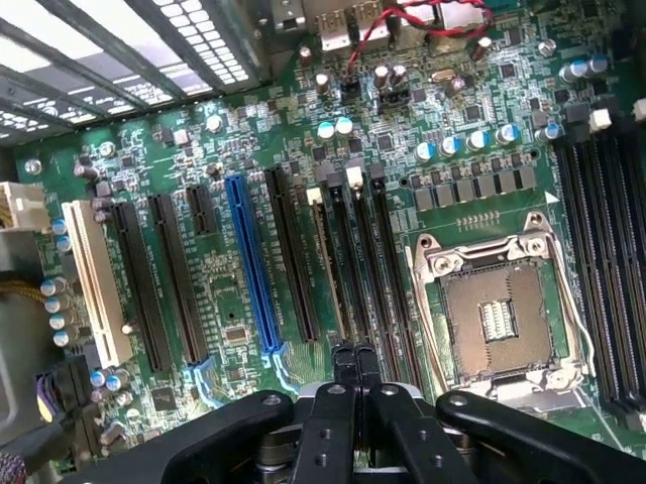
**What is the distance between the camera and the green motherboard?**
190 mm

